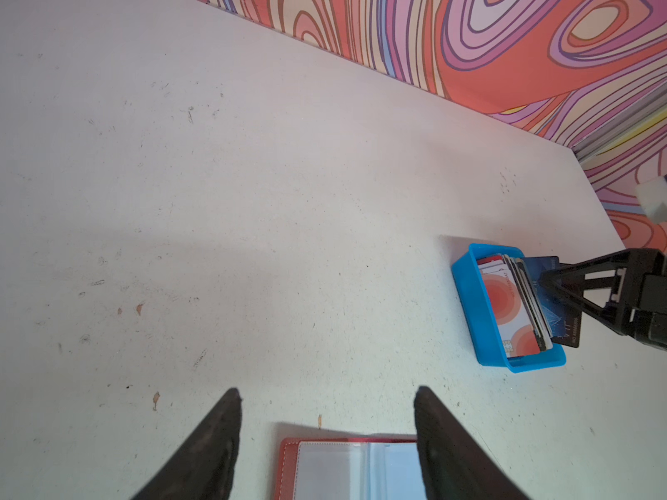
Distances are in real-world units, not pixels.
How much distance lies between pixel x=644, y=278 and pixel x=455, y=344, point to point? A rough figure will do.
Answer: 161mm or so.
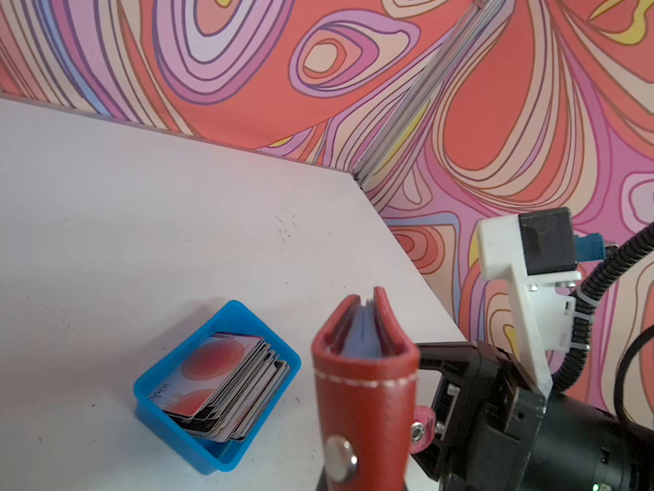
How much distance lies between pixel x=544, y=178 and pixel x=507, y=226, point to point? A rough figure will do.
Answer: 584mm or so.
